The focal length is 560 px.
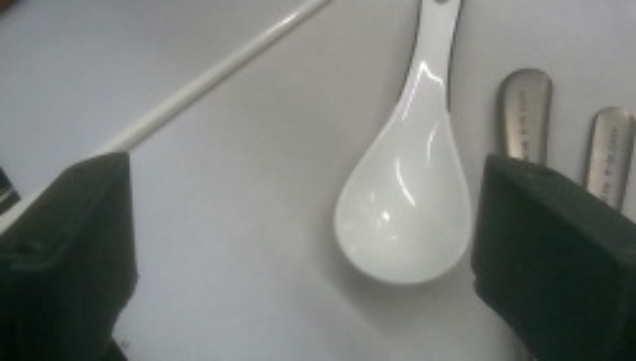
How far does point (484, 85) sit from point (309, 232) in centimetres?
8.7

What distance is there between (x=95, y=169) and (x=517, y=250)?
0.230 ft

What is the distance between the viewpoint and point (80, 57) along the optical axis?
0.244 m

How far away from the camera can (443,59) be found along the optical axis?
0.214 meters

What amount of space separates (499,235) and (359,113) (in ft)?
0.414

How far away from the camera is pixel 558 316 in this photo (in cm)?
8.5

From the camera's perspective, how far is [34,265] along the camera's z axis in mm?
64

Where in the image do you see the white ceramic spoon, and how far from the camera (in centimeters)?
[408,189], 19.5 centimeters

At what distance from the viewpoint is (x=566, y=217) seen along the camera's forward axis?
0.271 feet

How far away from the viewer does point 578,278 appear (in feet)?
0.264

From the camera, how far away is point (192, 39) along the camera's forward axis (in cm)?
24.0

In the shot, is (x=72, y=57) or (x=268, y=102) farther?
(x=72, y=57)

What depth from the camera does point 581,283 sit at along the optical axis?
8.0 cm

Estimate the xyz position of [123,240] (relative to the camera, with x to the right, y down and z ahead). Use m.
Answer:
(-0.033, 0.010, 0.092)

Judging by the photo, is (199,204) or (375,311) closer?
(375,311)

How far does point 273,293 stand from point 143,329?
48 millimetres

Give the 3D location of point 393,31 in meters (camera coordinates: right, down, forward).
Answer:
(0.030, -0.061, 0.229)

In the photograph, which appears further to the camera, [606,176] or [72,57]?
[72,57]
